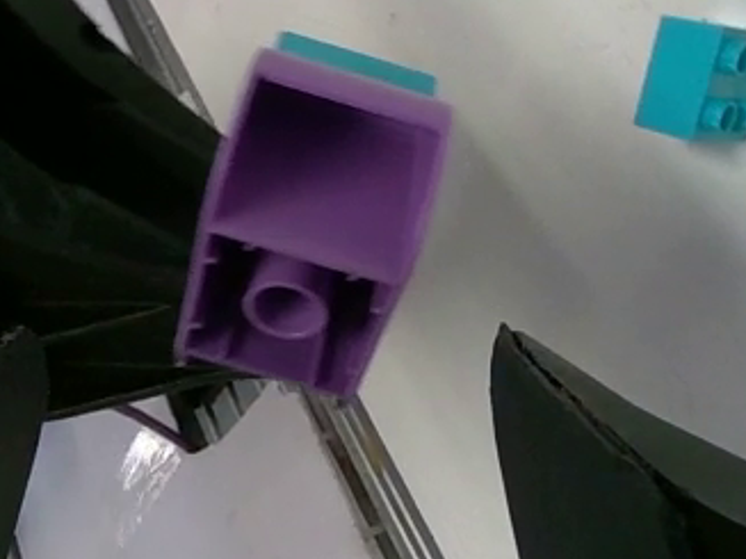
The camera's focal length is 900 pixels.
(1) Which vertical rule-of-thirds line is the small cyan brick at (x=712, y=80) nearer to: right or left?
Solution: right
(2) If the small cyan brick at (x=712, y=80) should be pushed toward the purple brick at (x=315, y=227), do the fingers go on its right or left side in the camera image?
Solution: right
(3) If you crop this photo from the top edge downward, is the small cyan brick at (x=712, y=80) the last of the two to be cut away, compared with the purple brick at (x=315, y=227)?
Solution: no
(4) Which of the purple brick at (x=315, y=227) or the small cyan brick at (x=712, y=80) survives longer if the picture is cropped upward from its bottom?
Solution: the small cyan brick
